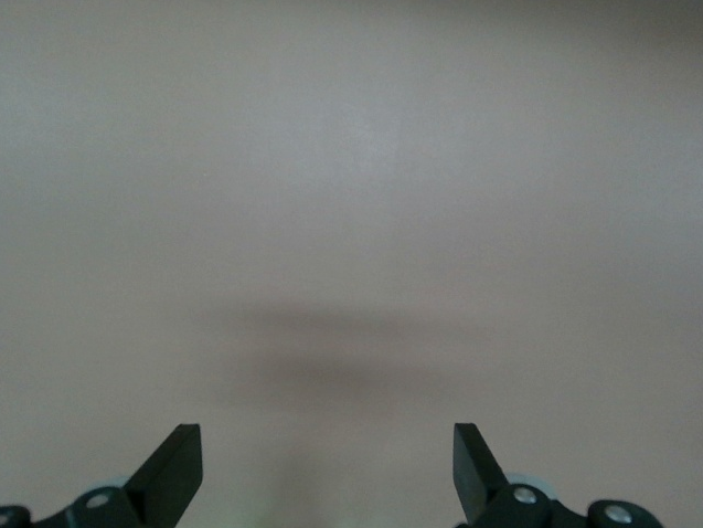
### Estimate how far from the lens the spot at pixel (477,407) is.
~641 mm

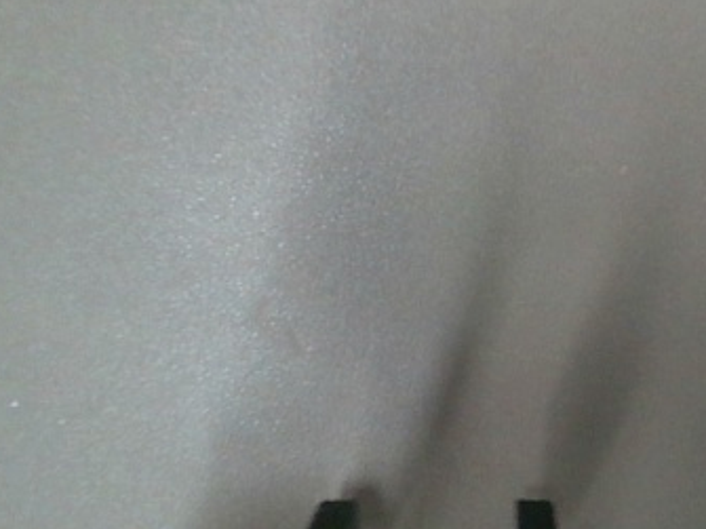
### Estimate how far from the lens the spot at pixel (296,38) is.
~162 mm

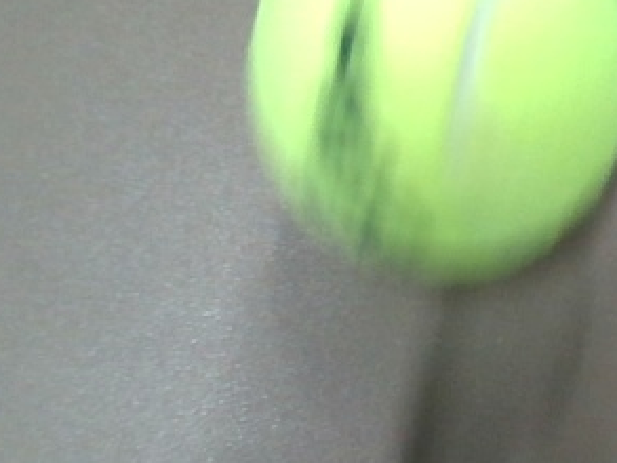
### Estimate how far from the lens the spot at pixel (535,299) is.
~159 mm

